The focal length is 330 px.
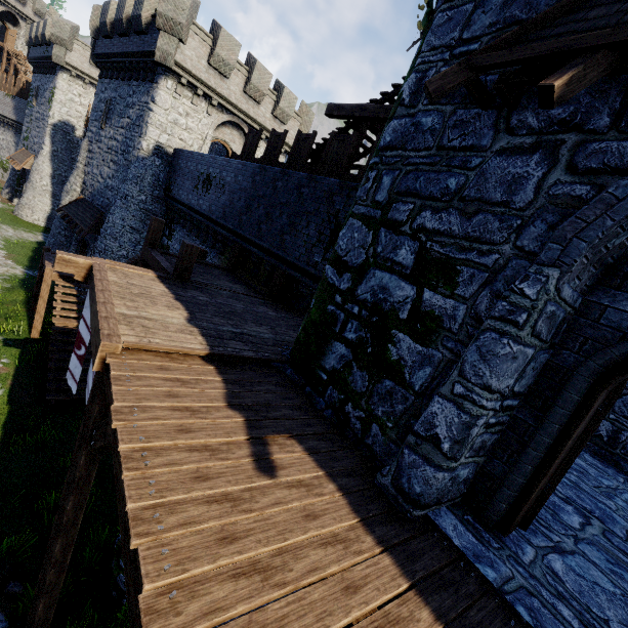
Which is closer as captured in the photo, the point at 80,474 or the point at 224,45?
the point at 80,474

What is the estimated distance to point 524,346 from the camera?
10.6 feet

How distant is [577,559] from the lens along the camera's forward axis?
399cm

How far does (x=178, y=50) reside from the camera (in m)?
16.9

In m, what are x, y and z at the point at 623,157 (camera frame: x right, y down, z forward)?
(2.73, -1.38, 2.94)

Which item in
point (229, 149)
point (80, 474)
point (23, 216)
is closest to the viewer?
point (80, 474)

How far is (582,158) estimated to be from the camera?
3.17 m

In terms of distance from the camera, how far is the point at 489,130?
394 centimetres

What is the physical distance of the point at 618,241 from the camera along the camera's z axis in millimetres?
3076

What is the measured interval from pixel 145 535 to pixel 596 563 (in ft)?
17.2

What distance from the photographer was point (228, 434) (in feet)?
12.1

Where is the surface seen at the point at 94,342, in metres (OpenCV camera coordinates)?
(-3.07, 0.40, 4.55)

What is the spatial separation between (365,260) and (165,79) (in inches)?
754

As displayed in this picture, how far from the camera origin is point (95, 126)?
73.8 ft

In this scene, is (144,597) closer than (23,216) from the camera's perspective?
Yes

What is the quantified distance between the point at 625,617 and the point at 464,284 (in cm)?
380

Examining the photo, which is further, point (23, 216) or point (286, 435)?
point (23, 216)

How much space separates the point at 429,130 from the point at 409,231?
4.70 ft

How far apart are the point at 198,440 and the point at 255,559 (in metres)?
1.34

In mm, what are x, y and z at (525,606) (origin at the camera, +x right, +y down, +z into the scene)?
(1929, 2679, 2987)

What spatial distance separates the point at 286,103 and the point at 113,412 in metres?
24.1

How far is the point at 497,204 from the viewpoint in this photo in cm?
370

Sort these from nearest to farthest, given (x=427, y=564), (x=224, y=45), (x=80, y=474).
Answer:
(x=427, y=564) → (x=80, y=474) → (x=224, y=45)
